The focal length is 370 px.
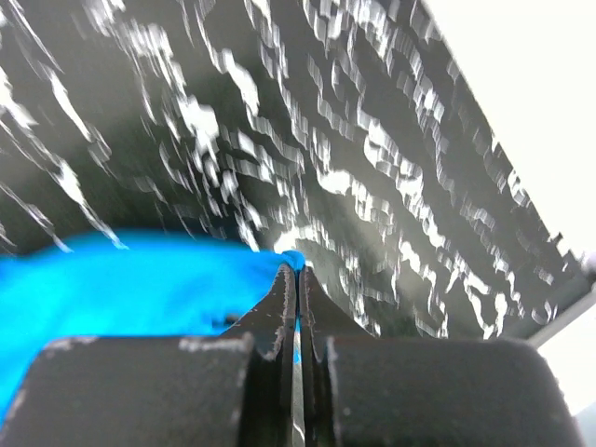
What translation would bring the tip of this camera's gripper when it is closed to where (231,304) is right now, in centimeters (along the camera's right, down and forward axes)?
(-6.2, 4.9, 17.9)

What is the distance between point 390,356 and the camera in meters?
0.033

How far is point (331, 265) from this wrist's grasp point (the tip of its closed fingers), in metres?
0.215

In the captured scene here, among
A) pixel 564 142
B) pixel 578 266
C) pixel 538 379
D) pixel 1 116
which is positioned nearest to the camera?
pixel 538 379

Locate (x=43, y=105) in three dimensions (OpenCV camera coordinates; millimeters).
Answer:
(-225, -106, 314)

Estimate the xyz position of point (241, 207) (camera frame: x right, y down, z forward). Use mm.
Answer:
(-57, -19, 344)

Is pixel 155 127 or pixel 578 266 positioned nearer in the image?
pixel 155 127

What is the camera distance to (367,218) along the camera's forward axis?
0.365 metres

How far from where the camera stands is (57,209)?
318mm

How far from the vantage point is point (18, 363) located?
0.973 feet

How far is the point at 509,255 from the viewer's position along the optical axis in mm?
393

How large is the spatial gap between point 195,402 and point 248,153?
327 mm

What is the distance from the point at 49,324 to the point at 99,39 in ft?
0.824

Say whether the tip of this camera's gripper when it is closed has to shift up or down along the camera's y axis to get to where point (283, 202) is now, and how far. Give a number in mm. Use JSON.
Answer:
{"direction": "up", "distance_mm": 43}

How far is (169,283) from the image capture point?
0.322m

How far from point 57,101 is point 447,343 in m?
0.382

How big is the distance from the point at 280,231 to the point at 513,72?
0.952 ft

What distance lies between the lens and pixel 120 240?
32.7cm

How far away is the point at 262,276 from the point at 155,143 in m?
0.154

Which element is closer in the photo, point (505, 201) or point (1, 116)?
point (1, 116)

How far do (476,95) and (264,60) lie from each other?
224 millimetres

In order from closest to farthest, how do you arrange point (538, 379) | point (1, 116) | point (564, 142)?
point (538, 379), point (1, 116), point (564, 142)

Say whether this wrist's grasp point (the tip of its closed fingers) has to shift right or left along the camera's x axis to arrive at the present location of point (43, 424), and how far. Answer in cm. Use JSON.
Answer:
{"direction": "left", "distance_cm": 1.9}

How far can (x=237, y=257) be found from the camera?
0.335m

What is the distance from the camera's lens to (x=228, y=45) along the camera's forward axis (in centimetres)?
33.8

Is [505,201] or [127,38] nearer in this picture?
[127,38]

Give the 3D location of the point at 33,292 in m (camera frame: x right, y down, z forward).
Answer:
(-0.228, 0.055, 0.306)
